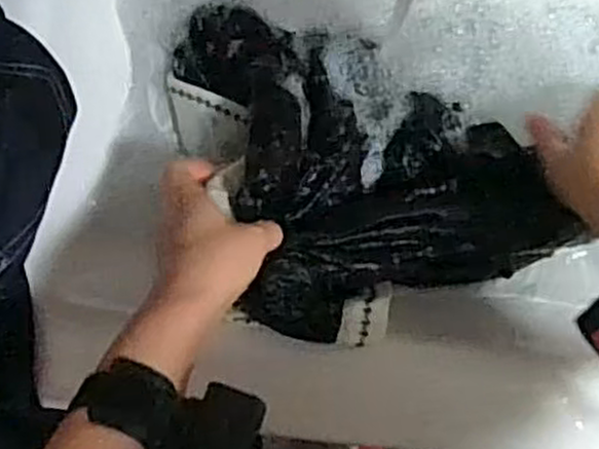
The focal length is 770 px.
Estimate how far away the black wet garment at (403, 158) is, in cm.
55.1
